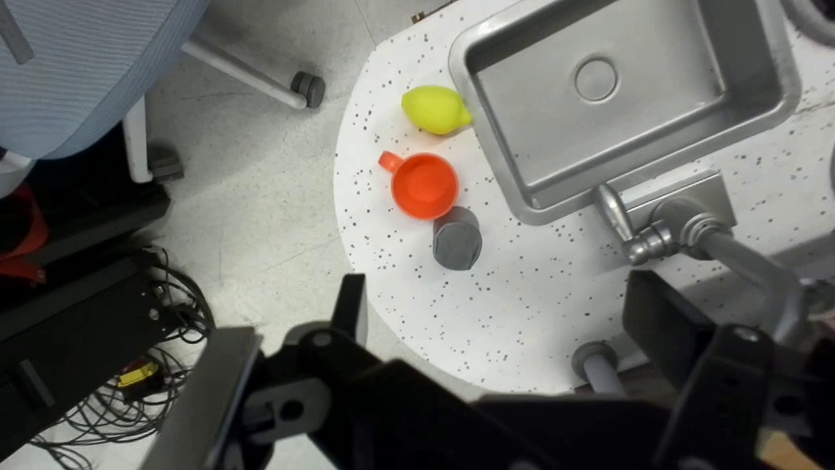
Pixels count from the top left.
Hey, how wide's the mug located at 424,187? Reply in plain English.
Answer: I'd estimate 5.9 cm.
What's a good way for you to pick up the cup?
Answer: Grip its handle or rim gently.
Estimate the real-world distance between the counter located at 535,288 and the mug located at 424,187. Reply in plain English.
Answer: 14.6 cm
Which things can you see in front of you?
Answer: I can see a speckled white counter with a metal sink and faucet, an orange-red mug, a yellow-green object, a grey cylinder, part of a chair and some cables on the floor.
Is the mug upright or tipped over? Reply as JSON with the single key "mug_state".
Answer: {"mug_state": "upright"}
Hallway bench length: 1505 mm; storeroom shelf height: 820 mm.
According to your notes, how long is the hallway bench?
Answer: The hallway bench is 1505 mm long.
